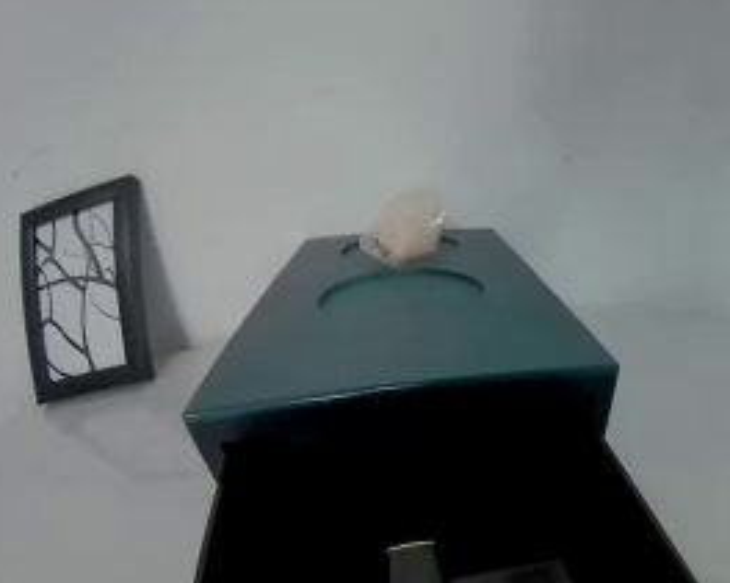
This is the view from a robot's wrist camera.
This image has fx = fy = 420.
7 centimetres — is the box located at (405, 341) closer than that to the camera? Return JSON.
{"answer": false}
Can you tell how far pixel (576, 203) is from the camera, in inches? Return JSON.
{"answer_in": 13.2}
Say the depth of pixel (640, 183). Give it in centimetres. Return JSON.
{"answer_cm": 32.3}
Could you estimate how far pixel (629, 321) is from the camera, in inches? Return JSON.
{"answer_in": 12.5}
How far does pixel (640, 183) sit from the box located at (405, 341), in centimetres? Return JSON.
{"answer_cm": 29.1}
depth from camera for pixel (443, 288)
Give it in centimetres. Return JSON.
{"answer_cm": 21.5}
